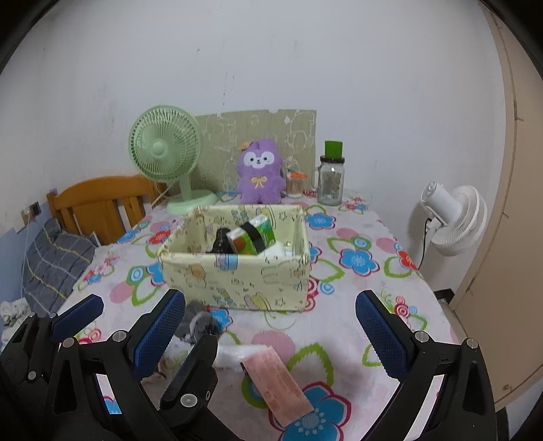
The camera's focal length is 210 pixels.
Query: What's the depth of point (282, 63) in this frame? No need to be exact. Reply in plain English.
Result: I'd say 507 mm.
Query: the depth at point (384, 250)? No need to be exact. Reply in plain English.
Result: 394 mm, roughly.
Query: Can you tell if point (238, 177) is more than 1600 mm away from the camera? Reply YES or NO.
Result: NO
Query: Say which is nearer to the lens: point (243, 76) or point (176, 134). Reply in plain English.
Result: Point (176, 134) is the nearer one.
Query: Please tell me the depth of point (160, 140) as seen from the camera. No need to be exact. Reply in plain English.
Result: 432 mm.
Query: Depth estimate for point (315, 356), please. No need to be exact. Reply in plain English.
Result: Roughly 216 mm from the viewpoint.
